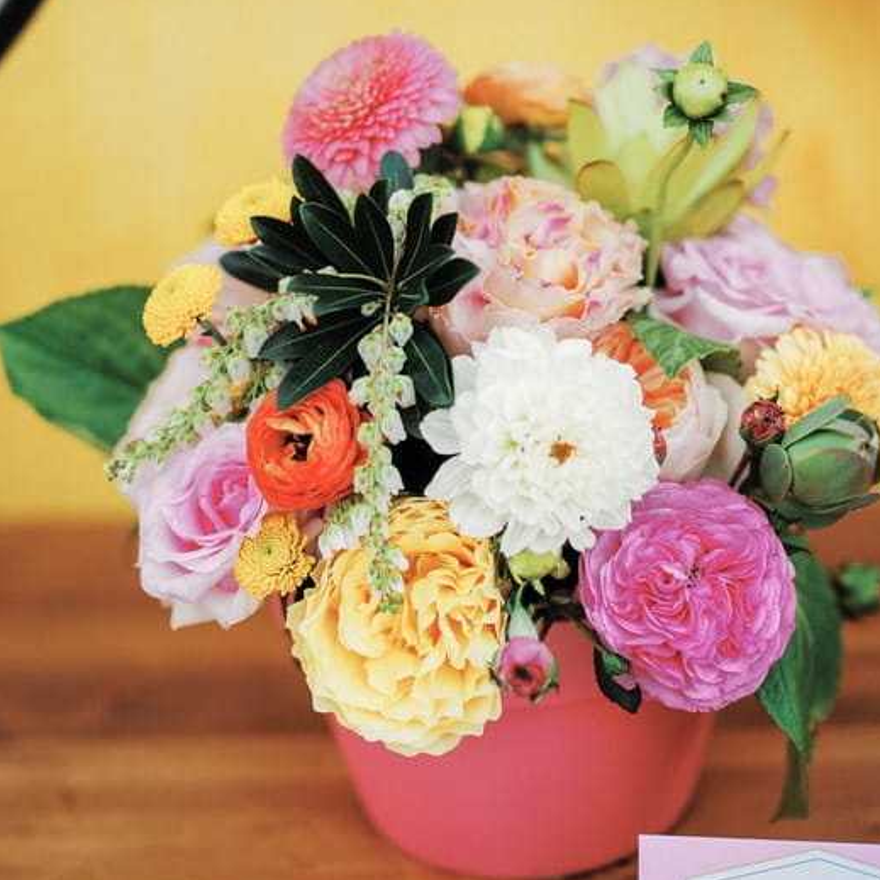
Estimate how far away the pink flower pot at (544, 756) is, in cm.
70.8
